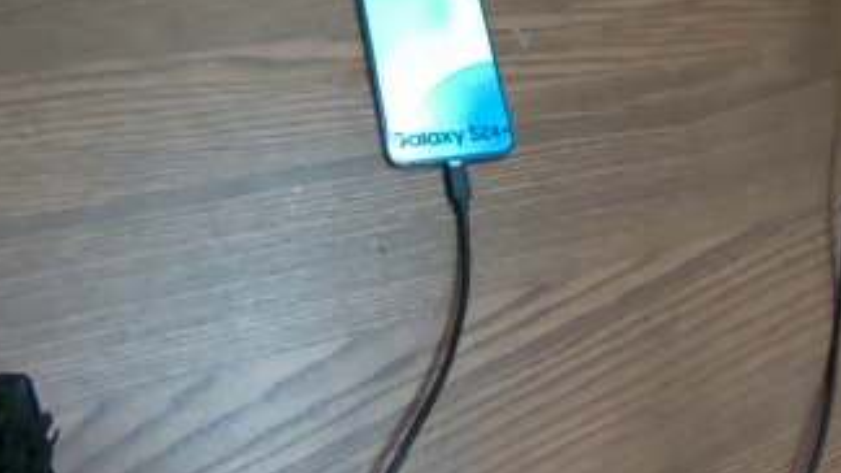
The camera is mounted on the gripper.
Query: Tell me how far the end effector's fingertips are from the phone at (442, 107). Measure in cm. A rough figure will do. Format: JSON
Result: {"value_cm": 38}
